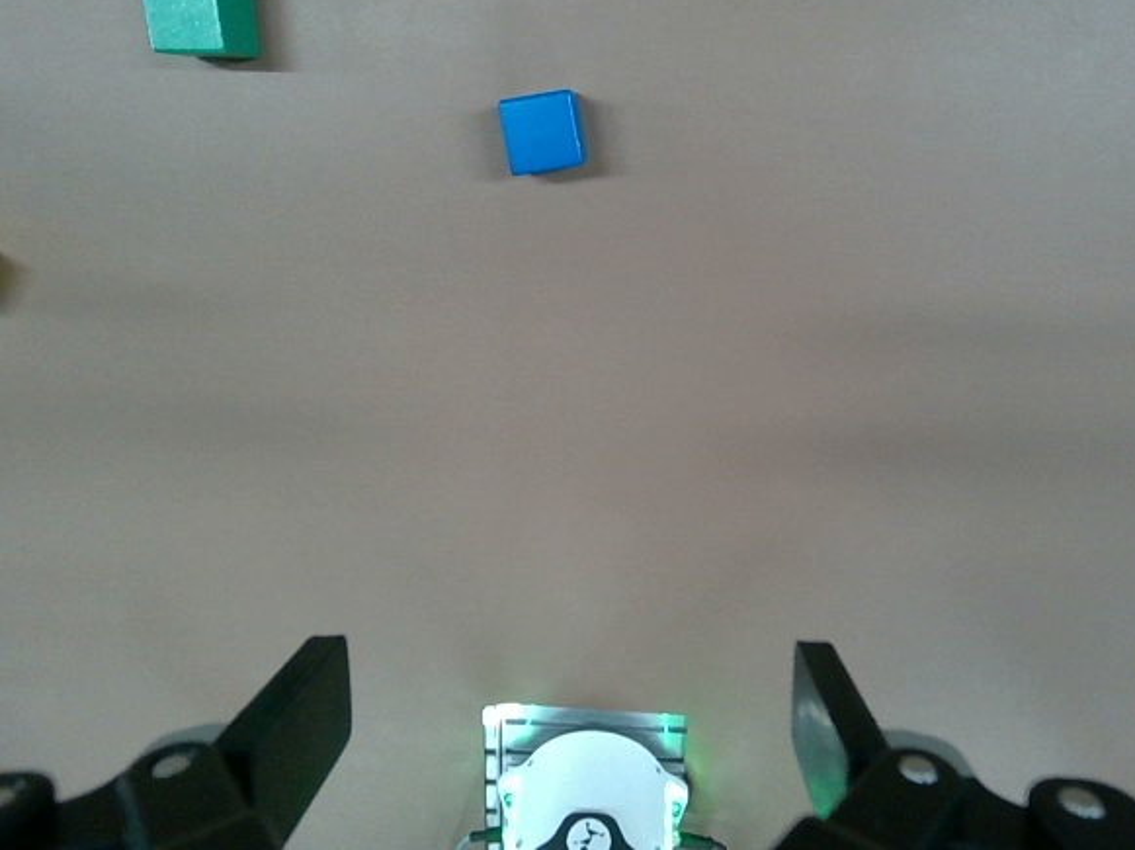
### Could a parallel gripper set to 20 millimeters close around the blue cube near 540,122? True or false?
False

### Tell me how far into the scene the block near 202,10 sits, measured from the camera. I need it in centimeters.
48.4

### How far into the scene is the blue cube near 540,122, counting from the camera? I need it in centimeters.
51.1

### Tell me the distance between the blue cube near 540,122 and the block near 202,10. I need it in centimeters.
22.6

